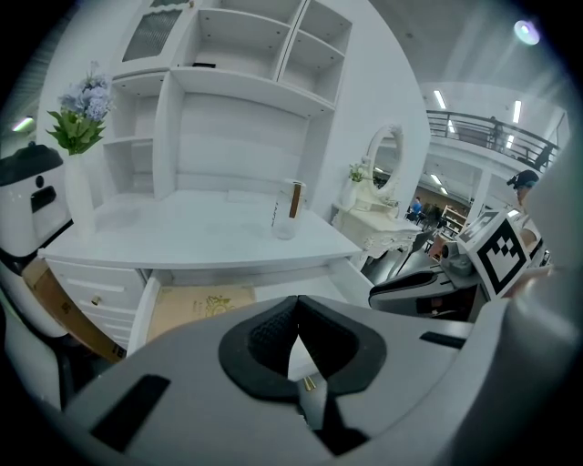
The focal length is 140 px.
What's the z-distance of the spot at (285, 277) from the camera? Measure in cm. 43.3 centimeters.
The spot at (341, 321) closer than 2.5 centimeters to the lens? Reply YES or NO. NO.
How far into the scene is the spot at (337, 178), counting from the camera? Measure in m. 1.027 meters.
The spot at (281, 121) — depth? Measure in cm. 65.2 centimeters.
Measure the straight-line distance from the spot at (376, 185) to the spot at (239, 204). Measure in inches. 54.5 inches.
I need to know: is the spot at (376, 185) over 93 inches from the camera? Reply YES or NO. NO.
